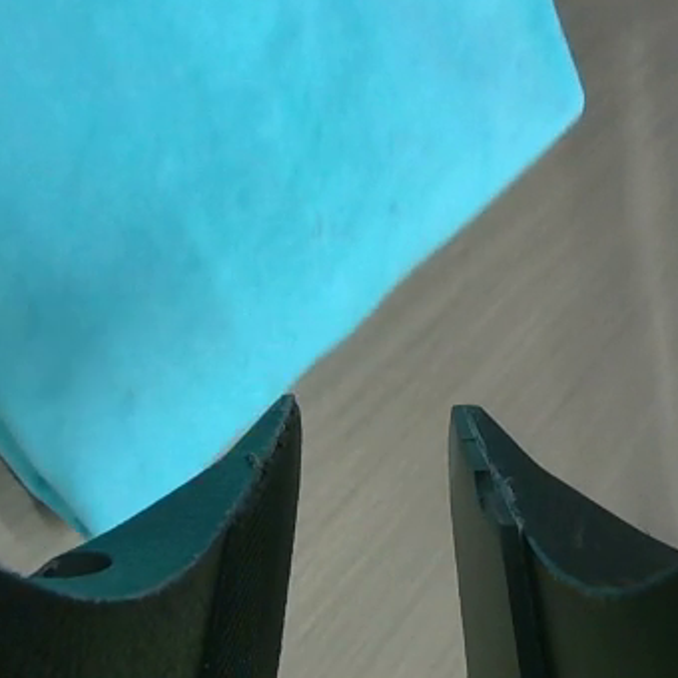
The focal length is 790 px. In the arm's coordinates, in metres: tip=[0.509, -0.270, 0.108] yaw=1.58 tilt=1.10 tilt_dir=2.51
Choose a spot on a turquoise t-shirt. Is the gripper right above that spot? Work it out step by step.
Turquoise t-shirt: at (156, 130)
Spot straight below the gripper: (175, 373)
Offset right in the image ≈ -0.005 m
Offset up in the image ≈ 0.057 m
Image right, in the arm's axes = (cos(yaw), sin(yaw)) = (cos(1.58), sin(1.58)) = (-0.009, 1.000)
Image up, in the arm's axes = (-sin(yaw), cos(yaw)) = (-1.000, -0.009)
Move = offset right × image right + offset up × image up = -0.005 × (-0.009, 1.000) + 0.057 × (-1.000, -0.009) = (-0.057, -0.006) m
Target = tip + move = (0.509, -0.270) + (-0.057, -0.006) = (0.452, -0.276) m
Distance to move = √((-0.057)² + (-0.006)²) = 0.057 m
Lined up (within 0.02 m)? 0.057 ≥ 0.02, so no
